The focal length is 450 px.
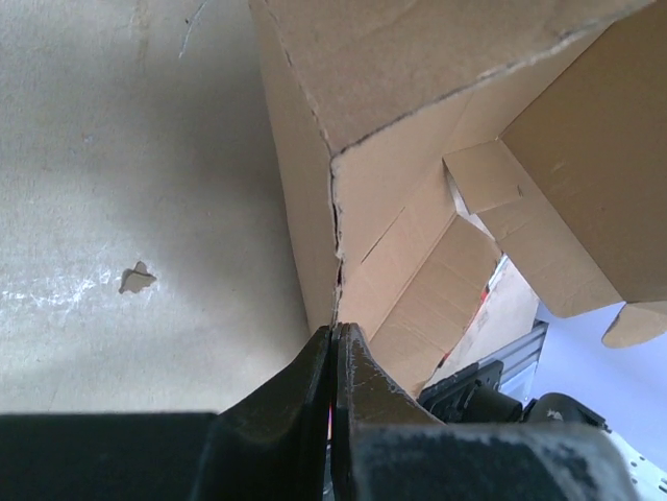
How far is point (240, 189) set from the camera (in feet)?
0.80

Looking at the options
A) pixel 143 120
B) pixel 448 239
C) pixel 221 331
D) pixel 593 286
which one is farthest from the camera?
pixel 448 239

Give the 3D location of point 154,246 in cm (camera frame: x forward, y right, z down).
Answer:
(21.7, -8.4, -0.2)

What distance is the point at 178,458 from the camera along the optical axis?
0.03 metres

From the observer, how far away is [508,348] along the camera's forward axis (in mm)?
646

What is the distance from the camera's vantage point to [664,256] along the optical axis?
26.3cm

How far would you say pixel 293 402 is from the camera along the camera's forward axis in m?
0.08

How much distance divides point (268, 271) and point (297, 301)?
0.04 meters

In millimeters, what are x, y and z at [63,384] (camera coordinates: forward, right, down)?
(203, -119, 59)

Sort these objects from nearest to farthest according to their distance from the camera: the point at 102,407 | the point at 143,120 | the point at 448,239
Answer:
the point at 143,120 → the point at 102,407 → the point at 448,239

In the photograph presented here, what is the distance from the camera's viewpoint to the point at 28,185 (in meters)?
0.17

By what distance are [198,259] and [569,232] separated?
0.812ft

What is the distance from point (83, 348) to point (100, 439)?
198 mm

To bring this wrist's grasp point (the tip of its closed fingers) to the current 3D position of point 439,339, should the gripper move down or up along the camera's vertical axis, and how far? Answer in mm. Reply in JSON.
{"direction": "down", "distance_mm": 46}

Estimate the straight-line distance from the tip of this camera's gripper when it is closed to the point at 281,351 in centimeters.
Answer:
16.0

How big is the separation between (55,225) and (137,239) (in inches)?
1.31

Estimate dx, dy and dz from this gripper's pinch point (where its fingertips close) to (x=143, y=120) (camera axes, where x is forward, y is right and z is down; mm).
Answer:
(50, -84, -81)

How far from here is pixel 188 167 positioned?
21.9 cm

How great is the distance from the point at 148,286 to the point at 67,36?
0.355 feet

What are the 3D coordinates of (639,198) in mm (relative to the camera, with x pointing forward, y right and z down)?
(254, 183, -31)

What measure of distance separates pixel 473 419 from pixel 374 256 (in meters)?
0.30

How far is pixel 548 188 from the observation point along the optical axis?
0.984 ft

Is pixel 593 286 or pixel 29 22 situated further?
pixel 593 286

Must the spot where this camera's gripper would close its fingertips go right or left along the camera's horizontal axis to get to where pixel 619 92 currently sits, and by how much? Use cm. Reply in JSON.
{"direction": "right", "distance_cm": 15.1}

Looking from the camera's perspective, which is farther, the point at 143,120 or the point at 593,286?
the point at 593,286

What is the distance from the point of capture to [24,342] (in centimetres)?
18.8

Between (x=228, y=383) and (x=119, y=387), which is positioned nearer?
(x=119, y=387)
